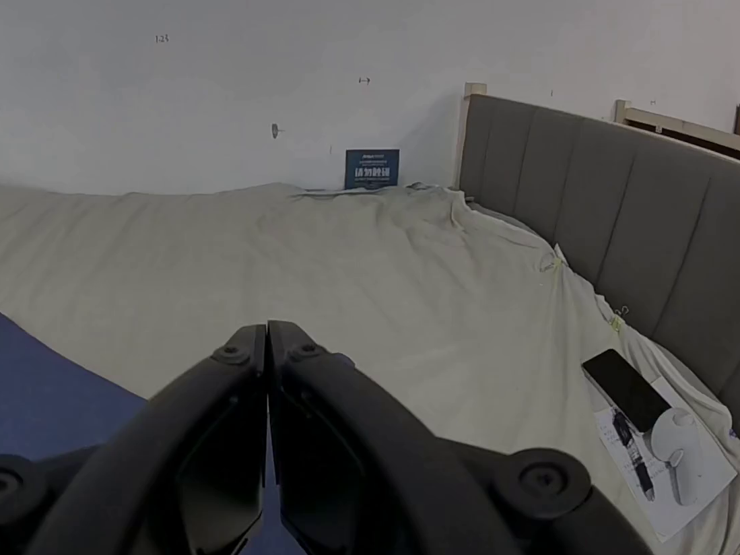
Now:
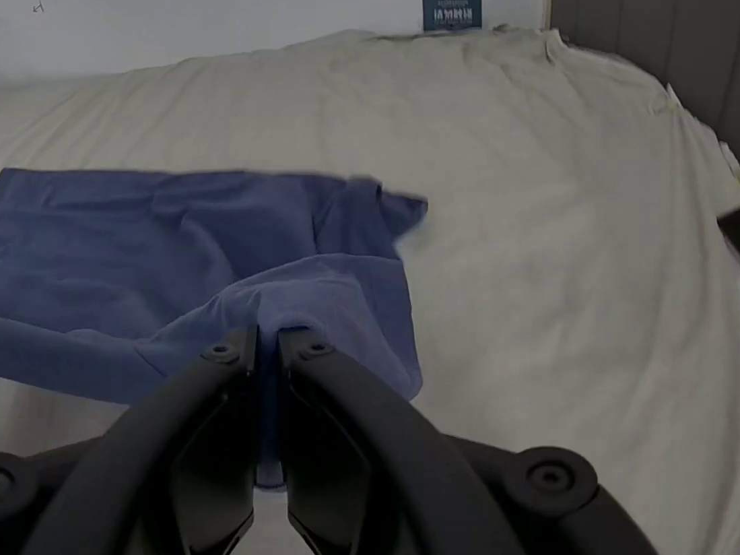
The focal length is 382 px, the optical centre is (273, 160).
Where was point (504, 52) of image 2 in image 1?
[413, 214]
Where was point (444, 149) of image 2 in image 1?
[347, 316]
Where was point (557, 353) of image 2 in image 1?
hidden
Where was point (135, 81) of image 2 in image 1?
[79, 208]
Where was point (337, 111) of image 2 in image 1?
[261, 273]
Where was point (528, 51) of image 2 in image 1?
[435, 213]
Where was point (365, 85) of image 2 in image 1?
[286, 248]
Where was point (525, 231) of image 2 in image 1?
[406, 386]
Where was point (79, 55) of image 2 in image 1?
[26, 166]
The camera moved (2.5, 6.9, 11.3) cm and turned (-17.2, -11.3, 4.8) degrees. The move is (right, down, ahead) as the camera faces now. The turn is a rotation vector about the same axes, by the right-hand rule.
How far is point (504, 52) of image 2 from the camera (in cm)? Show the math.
Same point in image 1: (413, 214)
Lens distortion: too large to triangulate
Estimated depth ≈ 70.2 cm
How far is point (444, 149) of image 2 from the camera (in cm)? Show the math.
Same point in image 1: (347, 316)
Lens distortion: too large to triangulate
Estimated depth ≈ 44.6 cm
